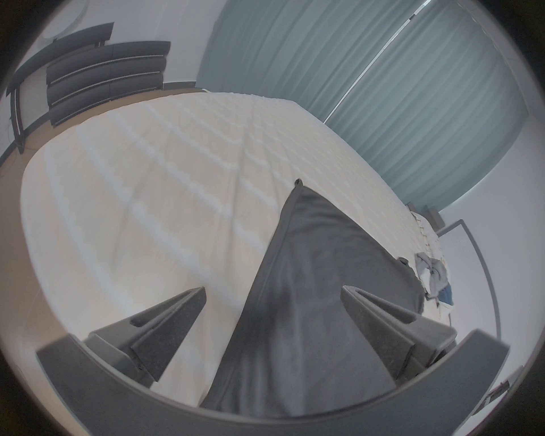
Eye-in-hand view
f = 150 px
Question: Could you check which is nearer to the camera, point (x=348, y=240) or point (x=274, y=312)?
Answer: point (x=274, y=312)

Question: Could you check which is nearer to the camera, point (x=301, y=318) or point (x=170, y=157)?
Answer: point (x=301, y=318)

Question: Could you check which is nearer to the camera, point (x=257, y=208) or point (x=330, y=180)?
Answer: point (x=257, y=208)

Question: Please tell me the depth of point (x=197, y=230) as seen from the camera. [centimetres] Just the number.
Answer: 16.0

